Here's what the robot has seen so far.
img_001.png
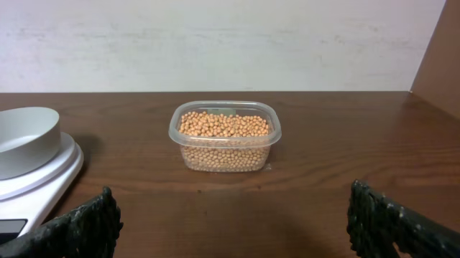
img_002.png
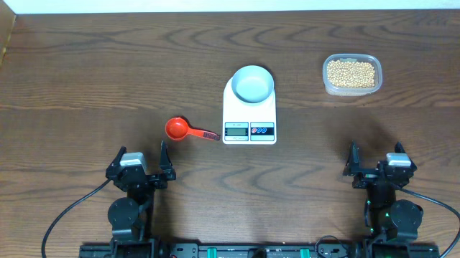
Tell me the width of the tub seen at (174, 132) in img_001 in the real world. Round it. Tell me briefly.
6in, roughly.
